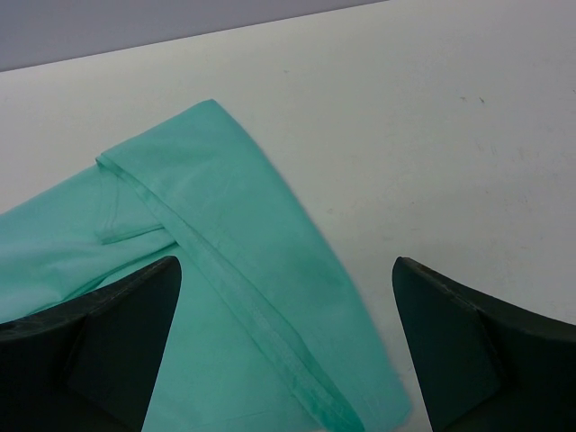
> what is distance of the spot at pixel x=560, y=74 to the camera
32.8 centimetres.
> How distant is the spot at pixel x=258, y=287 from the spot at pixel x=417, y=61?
27.8 centimetres.
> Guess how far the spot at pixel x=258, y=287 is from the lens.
27.4 centimetres.
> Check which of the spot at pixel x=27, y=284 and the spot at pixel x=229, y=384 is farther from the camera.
The spot at pixel x=27, y=284.
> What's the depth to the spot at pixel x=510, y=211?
27.3 centimetres.
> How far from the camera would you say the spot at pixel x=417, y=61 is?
36.1 centimetres.
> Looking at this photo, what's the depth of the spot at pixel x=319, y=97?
35.7 centimetres.
